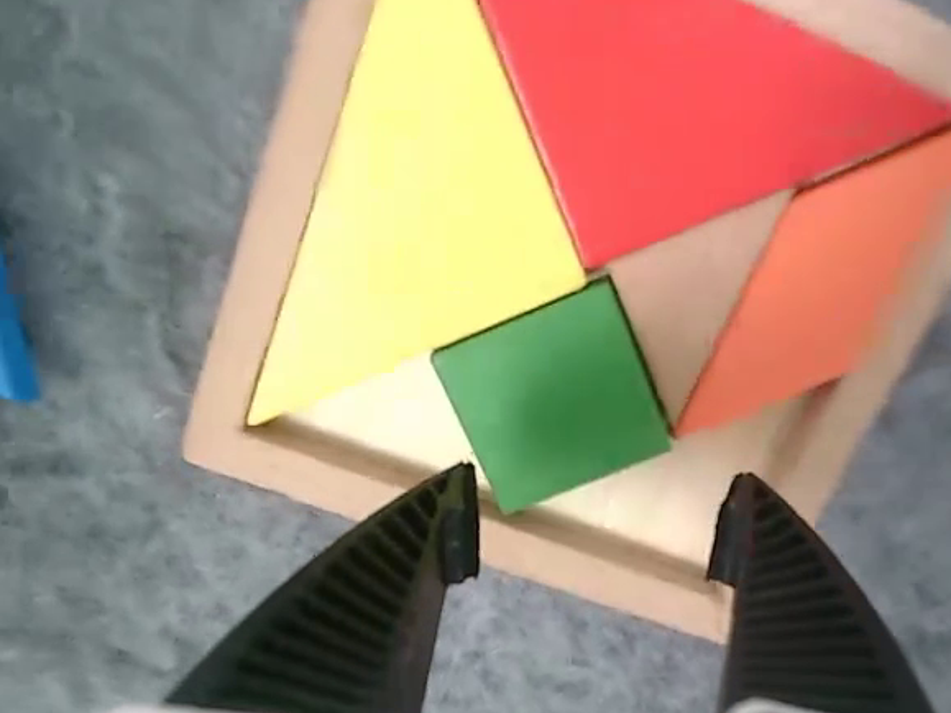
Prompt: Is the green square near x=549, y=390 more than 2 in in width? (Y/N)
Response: N

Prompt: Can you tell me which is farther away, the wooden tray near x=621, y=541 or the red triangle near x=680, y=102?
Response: Of the wooden tray near x=621, y=541 and the red triangle near x=680, y=102, the one sitting further away is the wooden tray.

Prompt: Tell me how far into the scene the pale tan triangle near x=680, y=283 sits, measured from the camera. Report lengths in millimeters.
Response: From the viewpoint of this photo, the pale tan triangle near x=680, y=283 is 142 mm away.

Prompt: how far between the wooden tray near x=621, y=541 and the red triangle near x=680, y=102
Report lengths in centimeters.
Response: A straight line from the wooden tray near x=621, y=541 to the red triangle near x=680, y=102 would be 8.8 cm long.

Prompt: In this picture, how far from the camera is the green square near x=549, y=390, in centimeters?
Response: From the viewpoint of this photo, the green square near x=549, y=390 is 14.2 cm away.

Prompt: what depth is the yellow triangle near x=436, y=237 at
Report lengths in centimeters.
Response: Seen from the camera, the yellow triangle near x=436, y=237 lies at a depth of 13.3 cm.

